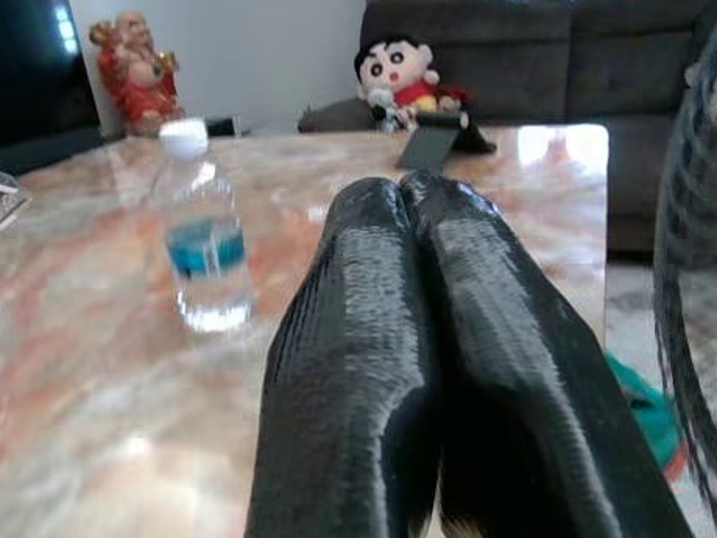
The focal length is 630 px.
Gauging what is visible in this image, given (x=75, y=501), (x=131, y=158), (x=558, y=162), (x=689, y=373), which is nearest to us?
(x=689, y=373)

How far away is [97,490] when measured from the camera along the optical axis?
29.1cm

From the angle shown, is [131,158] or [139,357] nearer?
[139,357]

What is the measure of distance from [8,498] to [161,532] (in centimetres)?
8.6

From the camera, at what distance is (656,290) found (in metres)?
0.239

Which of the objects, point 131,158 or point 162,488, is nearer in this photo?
point 162,488

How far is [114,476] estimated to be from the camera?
29.9 cm

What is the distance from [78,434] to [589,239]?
382mm

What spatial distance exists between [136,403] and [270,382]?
0.306 m

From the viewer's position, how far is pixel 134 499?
0.931ft

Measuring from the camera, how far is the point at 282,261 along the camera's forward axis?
522mm

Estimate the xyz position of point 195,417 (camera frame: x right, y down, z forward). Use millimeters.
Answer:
(-87, 79, 337)

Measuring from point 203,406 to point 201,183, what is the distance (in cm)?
13.5

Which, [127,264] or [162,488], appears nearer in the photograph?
[162,488]

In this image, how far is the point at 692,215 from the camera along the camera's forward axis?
21.1 cm

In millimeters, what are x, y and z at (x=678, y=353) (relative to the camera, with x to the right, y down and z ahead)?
(118, 31, 237)

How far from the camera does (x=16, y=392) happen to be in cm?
37.8

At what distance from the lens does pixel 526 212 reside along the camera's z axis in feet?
1.866

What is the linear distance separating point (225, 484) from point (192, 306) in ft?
0.512

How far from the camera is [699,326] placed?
22.7cm

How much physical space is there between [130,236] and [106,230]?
0.044 meters

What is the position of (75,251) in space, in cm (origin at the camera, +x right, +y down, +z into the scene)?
(-27.3, -1.7, 60.3)

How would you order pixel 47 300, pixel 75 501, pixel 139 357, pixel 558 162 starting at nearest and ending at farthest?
pixel 75 501
pixel 139 357
pixel 47 300
pixel 558 162
